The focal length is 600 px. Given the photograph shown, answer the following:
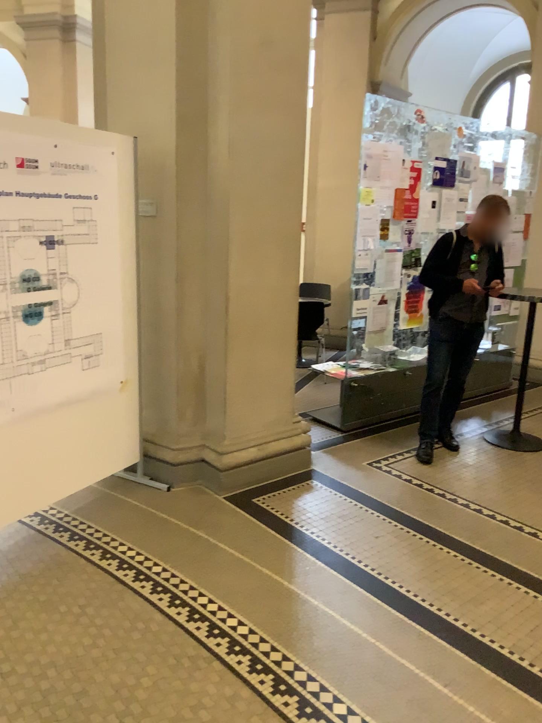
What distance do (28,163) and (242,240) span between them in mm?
1174

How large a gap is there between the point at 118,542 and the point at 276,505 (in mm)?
894

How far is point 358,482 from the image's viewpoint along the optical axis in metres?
3.66

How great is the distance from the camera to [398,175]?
14.4 ft

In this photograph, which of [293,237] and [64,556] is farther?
[293,237]

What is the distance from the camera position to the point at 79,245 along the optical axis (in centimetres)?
289

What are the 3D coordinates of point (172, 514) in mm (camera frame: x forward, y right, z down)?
(3178, -530, 820)

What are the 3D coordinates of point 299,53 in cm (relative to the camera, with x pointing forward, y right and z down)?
(328, 15, -167)

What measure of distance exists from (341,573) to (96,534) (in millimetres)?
1208

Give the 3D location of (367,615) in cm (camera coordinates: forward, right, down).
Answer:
(241, 38, 103)

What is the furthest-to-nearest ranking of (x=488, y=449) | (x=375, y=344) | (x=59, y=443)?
(x=375, y=344) → (x=488, y=449) → (x=59, y=443)

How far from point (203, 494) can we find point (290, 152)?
6.54 feet

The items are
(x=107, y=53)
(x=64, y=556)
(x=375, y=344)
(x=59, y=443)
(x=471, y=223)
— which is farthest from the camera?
(x=375, y=344)

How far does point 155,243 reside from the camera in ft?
11.1

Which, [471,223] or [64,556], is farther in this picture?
[471,223]

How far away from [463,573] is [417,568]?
201mm

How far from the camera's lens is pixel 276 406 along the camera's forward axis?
3.73 m

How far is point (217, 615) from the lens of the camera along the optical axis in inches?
93.4

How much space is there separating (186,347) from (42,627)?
5.44 feet

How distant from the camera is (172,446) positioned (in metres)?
3.60

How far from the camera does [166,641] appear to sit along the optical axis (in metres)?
2.23

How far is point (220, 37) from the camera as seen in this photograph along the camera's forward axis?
303 cm

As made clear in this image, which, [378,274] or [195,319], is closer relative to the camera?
[195,319]
